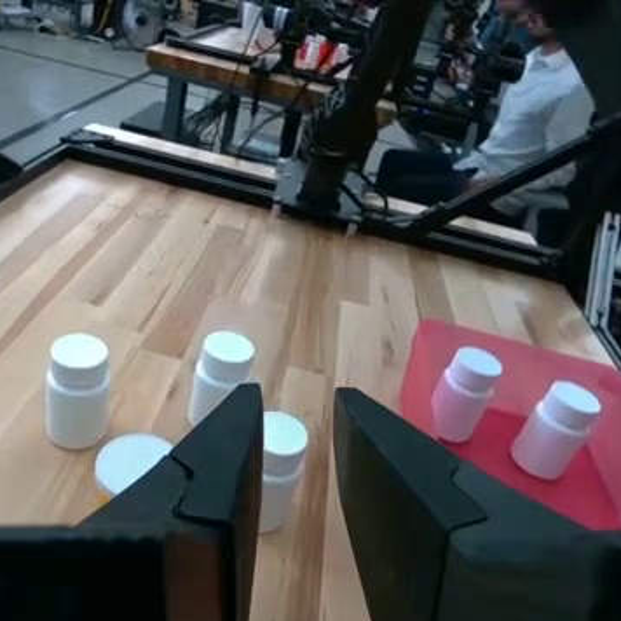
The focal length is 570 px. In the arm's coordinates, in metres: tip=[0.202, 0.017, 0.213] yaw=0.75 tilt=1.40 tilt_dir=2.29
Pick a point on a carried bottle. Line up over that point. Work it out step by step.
Carried bottle: at (464, 389)
Spot straight below the gripper: below the picture
Gap right in the picture: about 0.186 m
Gap up in the picture: about 0.264 m
Picture right, in the arm's axes = (cos(yaw), sin(yaw)) = (cos(0.75), sin(0.75)) = (0.732, 0.682)
Picture up, in the arm's axes = (-sin(yaw), cos(yaw)) = (-0.682, 0.732)
Move = gap right * picture right + gap up * picture up = 0.186 * (0.732, 0.682) + 0.264 * (-0.682, 0.732) = (-0.044, 0.320) m
Goal = tip + move = (0.202, 0.017) + (-0.044, 0.320) = (0.158, 0.337) m
Distance to move = sqrt((-0.044)^2 + 0.320^2) = 0.323 m
Lined up before the move (within 0.02 m)? 0.323 >= 0.02, so no
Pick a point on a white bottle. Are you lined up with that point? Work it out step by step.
White bottle: at (553, 435)
Spot straight below the gripper: below the picture
Gap right in the picture: about 0.251 m
Gap up in the picture: about 0.236 m
Picture right, in the arm's axes = (cos(yaw), sin(yaw)) = (cos(0.75), sin(0.75)) = (0.732, 0.682)
Picture up, in the arm's axes = (-sin(yaw), cos(yaw)) = (-0.682, 0.732)
Move = gap right * picture right + gap up * picture up = 0.251 * (0.732, 0.682) + 0.236 * (-0.682, 0.732) = (0.023, 0.344) m
Goal = tip + move = (0.202, 0.017) + (0.023, 0.344) = (0.225, 0.361) m
Distance to move = sqrt(0.023^2 + 0.344^2) = 0.345 m
Lined up (within 0.02 m)? 0.345 >= 0.02, so no
